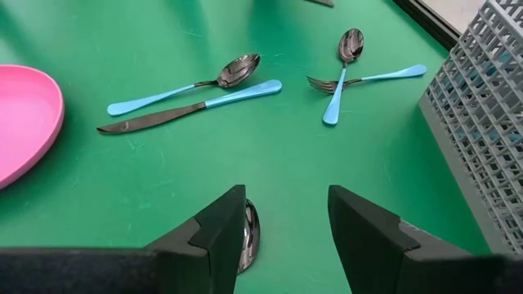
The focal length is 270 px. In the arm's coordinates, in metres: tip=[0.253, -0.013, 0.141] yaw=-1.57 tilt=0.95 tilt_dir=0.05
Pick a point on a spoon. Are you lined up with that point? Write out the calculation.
Spoon: pixel (250, 237)
Spot straight below the gripper: (285, 262)
Gap right in the image ≈ -0.031 m
Gap up in the image ≈ 0.018 m
Image right, in the arm's axes = (cos(yaw), sin(yaw)) = (cos(-1.57), sin(-1.57)) = (0.001, -1.000)
Image up, in the arm's axes = (-sin(yaw), cos(yaw)) = (1.000, 0.001)
Move = gap right * image right + gap up * image up = -0.031 * (0.001, -1.000) + 0.018 * (1.000, 0.001) = (0.018, 0.031) m
New position = tip + move = (0.253, -0.013) + (0.018, 0.031) = (0.271, 0.018) m
Distance to move = sqrt(0.018^2 + 0.031^2) = 0.036 m
Lined up (within 0.02 m)? 0.036 >= 0.02, so no
